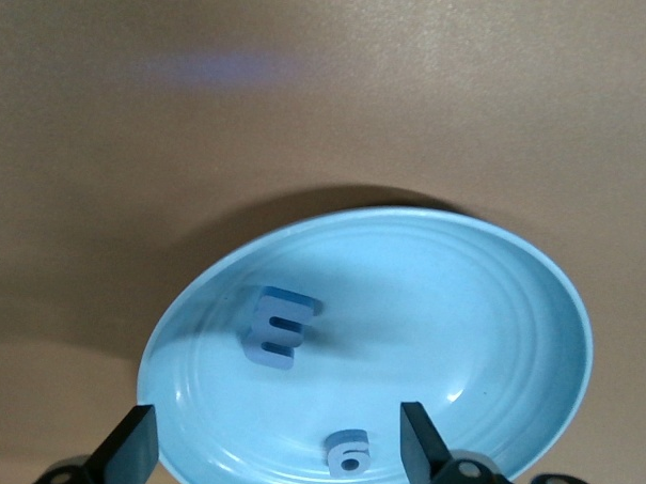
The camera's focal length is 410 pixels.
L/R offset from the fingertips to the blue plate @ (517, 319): Right: 10.7 centimetres
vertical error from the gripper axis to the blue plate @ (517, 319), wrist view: Up: 2.9 centimetres
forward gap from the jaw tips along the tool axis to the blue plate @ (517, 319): 2.6 centimetres
